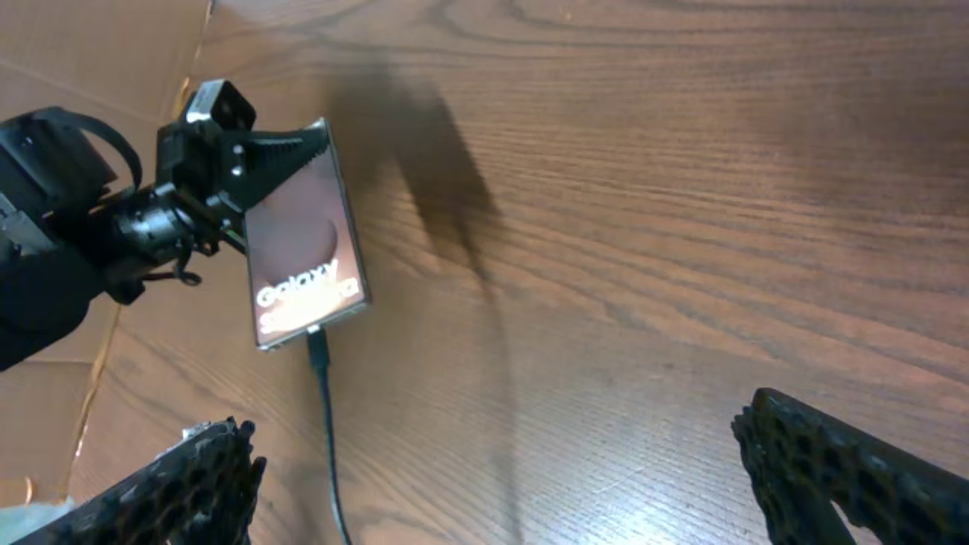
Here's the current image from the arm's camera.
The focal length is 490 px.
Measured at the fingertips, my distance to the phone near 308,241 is 24.9 centimeters.
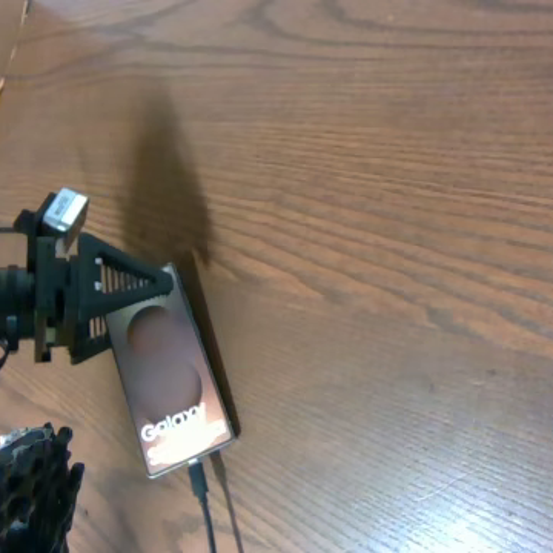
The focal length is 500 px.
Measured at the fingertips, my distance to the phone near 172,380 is 33.1 centimeters.
